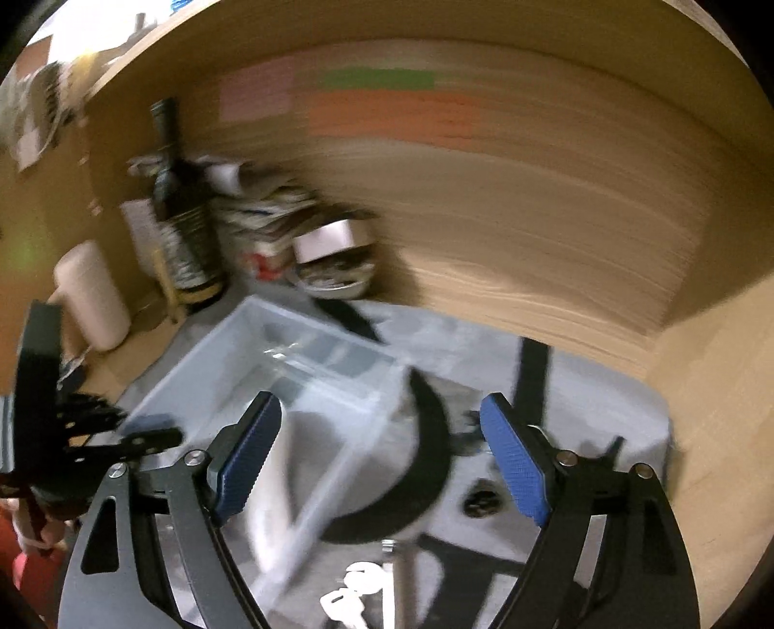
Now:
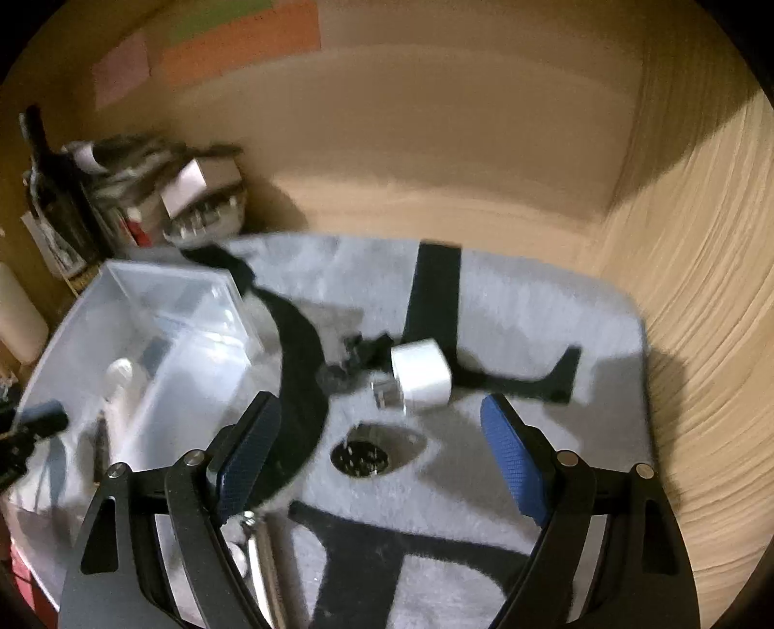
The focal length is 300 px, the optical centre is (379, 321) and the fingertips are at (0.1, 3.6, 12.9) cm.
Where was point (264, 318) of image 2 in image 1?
[397, 382]
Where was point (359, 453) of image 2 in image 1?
[474, 500]
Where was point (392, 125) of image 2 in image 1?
[516, 234]
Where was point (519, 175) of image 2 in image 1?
[600, 289]
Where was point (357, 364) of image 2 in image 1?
[477, 435]
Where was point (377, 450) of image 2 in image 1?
[486, 498]
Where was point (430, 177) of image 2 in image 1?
[534, 281]
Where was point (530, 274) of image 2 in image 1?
[598, 375]
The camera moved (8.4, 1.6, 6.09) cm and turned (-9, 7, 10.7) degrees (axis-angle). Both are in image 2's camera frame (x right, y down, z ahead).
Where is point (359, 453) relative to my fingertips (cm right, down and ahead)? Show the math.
In image 1: (474, 500)
Lens distortion: too large to triangulate
Depth by eye ~ 15.1 cm
Right of the camera ~ -1.1 cm
Down from the camera ~ 7.2 cm
Offset = (right, down, depth) - fingertips = (-1.1, 7.2, 15.1) - (0.1, 3.6, 12.9) = (-1.2, 3.6, 2.2) cm
Would the fingertips close on that exact spot? no
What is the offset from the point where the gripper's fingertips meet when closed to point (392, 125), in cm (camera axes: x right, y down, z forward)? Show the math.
In image 1: (516, 234)
Lens distortion: too large to triangulate
Depth by eye ~ 24.9 cm
Right of the camera ~ 1.2 cm
Down from the camera ~ -19.3 cm
Offset = (right, down, depth) - fingertips = (1.2, -19.3, 24.9) - (0.1, 3.6, 12.9) = (1.1, -22.9, 12.0) cm
Would the fingertips close on that exact spot? no
